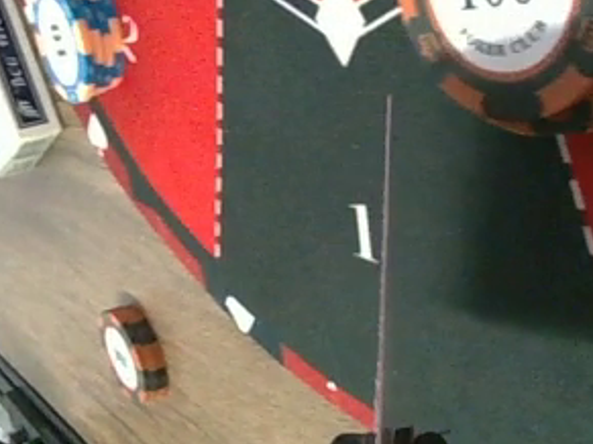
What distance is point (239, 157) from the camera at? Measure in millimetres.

roughly 208 millimetres

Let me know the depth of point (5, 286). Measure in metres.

roughly 0.522 metres

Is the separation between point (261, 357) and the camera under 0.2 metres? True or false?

false

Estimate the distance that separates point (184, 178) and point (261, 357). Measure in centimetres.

roughly 5.8 centimetres

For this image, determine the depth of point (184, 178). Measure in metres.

roughly 0.240 metres

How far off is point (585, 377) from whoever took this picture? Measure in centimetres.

roughly 13.1 centimetres

